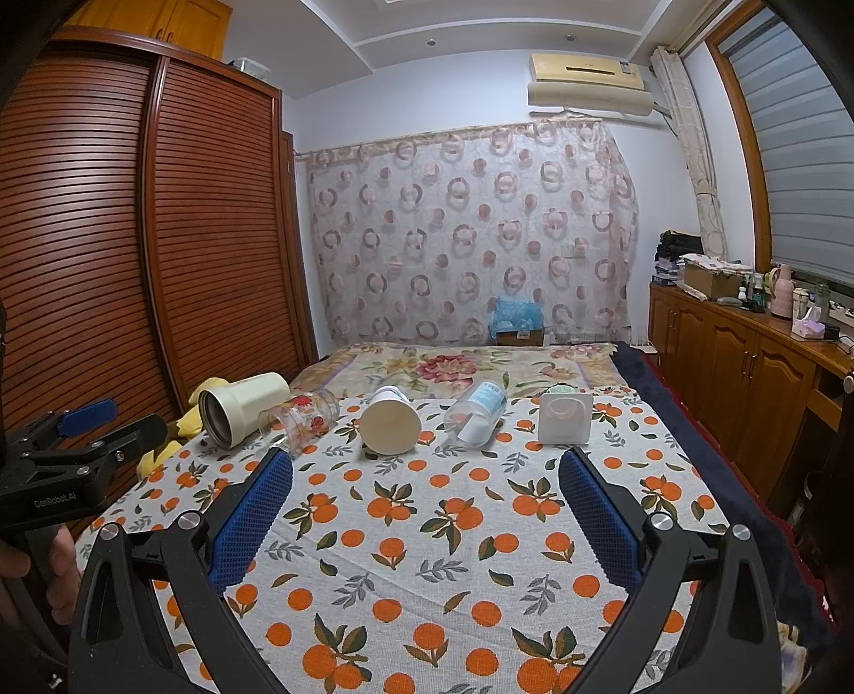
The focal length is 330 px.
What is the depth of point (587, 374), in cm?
115.7
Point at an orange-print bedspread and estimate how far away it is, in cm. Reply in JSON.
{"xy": [427, 560], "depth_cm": 22.6}
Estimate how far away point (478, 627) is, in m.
0.162
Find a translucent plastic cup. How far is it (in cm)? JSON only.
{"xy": [474, 413], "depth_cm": 35.8}
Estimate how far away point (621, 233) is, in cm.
177.9
